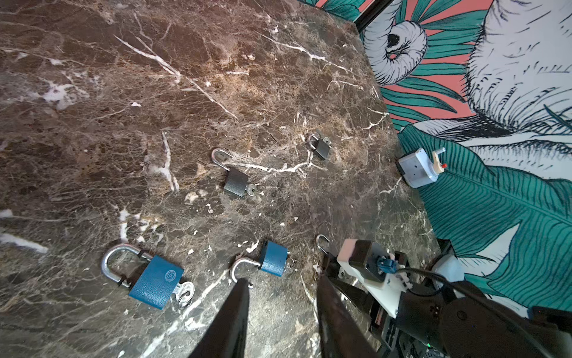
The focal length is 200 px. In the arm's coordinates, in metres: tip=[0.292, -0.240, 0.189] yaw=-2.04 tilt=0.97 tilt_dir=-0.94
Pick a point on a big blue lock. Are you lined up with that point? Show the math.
Big blue lock: at (155, 279)
Spot straight below the gripper: (193, 268)
Gap right in the image ≈ -0.038 m
Gap up in the image ≈ -0.007 m
Image right, in the arm's axes = (cos(yaw), sin(yaw)) = (cos(-2.04), sin(-2.04)) = (-0.452, -0.892)
Image up, in the arm's axes = (-sin(yaw), cos(yaw)) = (0.892, -0.452)
Move = gap right * image right + gap up * image up = -0.038 * (-0.452, -0.892) + (-0.007) * (0.892, -0.452) = (0.011, 0.037) m
Goal = tip + move = (0.292, -0.240) + (0.011, 0.037) = (0.303, -0.203) m
Length of the move = sqrt(0.011^2 + 0.037^2) = 0.039 m
Lined up (within 0.02 m)? 0.039 >= 0.02, so no
